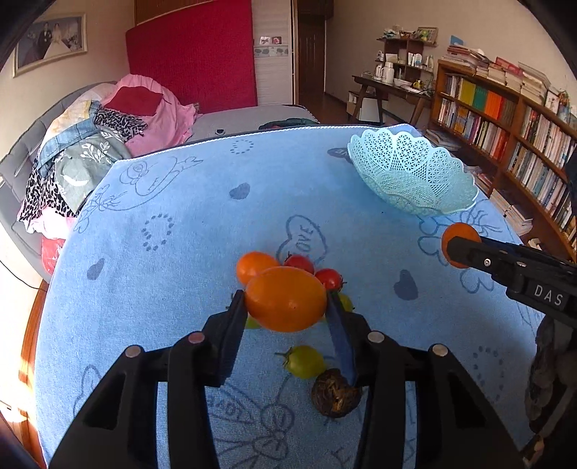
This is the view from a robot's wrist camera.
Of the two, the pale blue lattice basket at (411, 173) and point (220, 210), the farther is the pale blue lattice basket at (411, 173).
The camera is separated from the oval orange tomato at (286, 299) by 4.2 inches.
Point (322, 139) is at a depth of 17.6 inches.
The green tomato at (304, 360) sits 5.9 inches from the camera.
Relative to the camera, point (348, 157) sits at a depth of 15.2 inches.
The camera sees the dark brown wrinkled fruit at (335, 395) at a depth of 5.0 inches.
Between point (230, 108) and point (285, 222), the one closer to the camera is point (285, 222).
